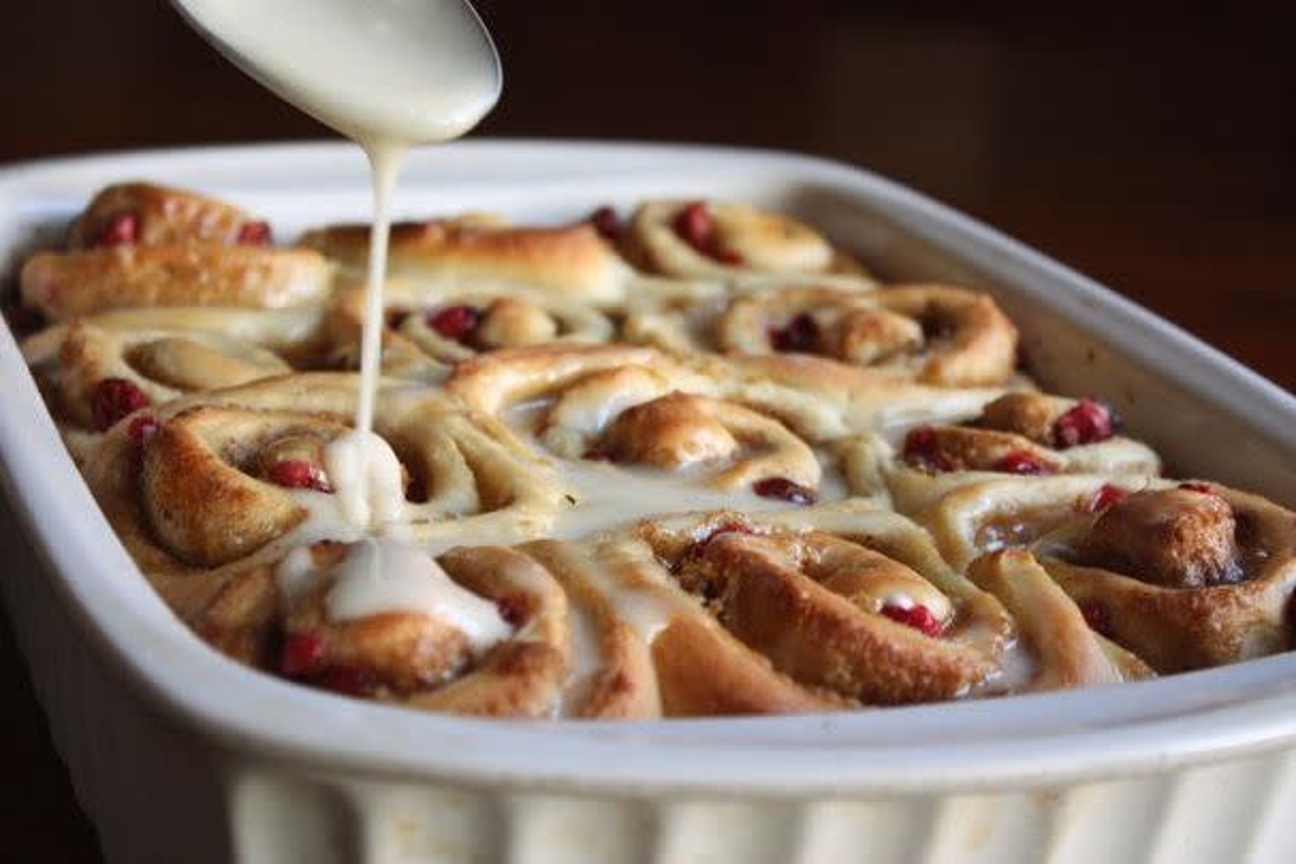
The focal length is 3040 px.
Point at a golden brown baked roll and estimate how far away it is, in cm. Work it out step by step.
Position in the image: (293, 476)
Endpoints: (92, 489), (545, 468)
Size in pixels = √((545 − 92)² + (489 − 468)²) = 453 px
True size ≈ 8.5 cm
Distance = focal length × true size / size in pixels = 3040 × 8.5 / 453 = 57.0 cm
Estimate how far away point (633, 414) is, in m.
0.617
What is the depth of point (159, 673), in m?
0.462
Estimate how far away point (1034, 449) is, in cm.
62.7
